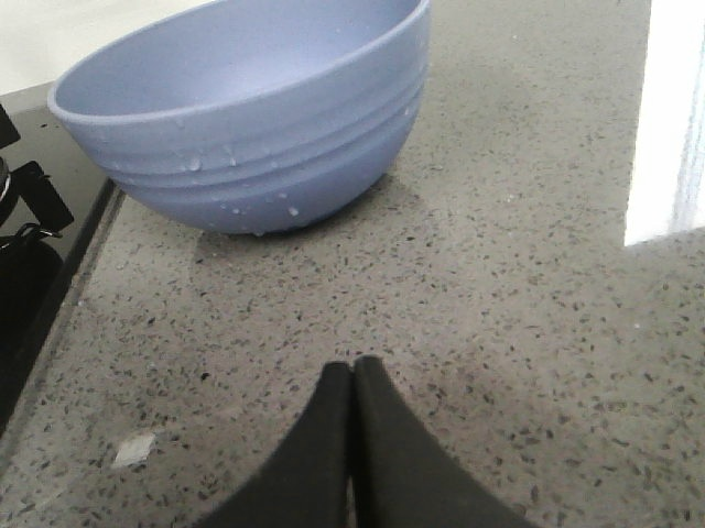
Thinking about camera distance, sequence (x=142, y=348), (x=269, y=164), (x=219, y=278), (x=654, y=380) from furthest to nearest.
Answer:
(x=219, y=278) → (x=142, y=348) → (x=269, y=164) → (x=654, y=380)

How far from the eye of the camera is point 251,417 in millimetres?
157

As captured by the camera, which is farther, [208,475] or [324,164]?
[324,164]

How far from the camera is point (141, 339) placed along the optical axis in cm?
19.5

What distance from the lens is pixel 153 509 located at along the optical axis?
0.141 meters

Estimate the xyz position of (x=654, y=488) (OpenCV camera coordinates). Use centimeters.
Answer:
(6.6, 5.2, 12.0)

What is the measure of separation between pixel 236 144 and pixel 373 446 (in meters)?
0.109

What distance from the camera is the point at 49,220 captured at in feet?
0.904

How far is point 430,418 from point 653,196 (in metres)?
0.122

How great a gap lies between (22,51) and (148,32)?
1.091 feet

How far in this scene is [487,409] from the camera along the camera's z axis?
0.143m

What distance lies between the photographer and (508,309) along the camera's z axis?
0.169 m

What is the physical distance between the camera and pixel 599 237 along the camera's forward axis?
0.614ft

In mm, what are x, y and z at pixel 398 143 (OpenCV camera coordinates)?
(16, -41, 201)

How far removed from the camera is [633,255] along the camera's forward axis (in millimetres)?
177

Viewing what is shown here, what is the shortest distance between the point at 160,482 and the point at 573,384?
0.373 ft

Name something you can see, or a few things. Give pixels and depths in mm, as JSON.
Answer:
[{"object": "light blue bowl", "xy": [248, 109], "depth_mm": 154}]
